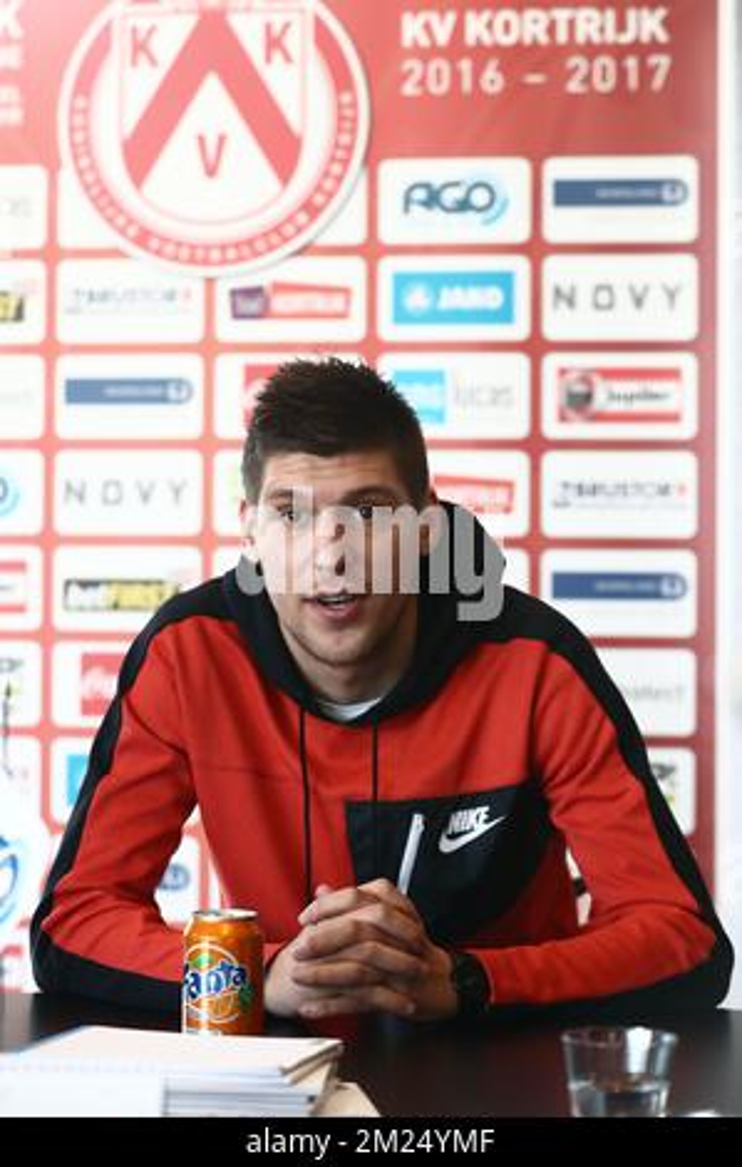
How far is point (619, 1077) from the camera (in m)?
2.31
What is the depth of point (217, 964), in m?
2.61
